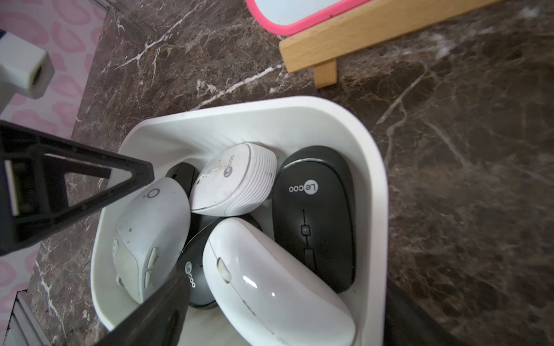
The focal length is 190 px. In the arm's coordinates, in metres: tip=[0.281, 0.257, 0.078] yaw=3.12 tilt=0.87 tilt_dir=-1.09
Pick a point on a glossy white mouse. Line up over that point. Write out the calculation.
Glossy white mouse: pixel (270, 284)
Where the gripper would land: (277, 283)
Error right in the image ≈ -0.004 m
Error up in the image ≈ -0.001 m
Image right, in the arm's axes = (cos(yaw), sin(yaw)) = (cos(3.12), sin(3.12)) = (-1.000, 0.022)
Image up, in the arm's axes = (-sin(yaw), cos(yaw)) = (-0.022, -1.000)
Move = error right * image right + error up * image up = -0.004 * (-1.000, 0.022) + (-0.001) * (-0.022, -1.000) = (0.004, 0.001) m
Target = tip + move = (0.281, 0.257) + (0.004, 0.001) = (0.285, 0.258) m
Distance to move = sqrt(0.004^2 + 0.001^2) = 0.004 m
Lined up to begin with (within 0.02 m)? 0.004 < 0.02, so yes
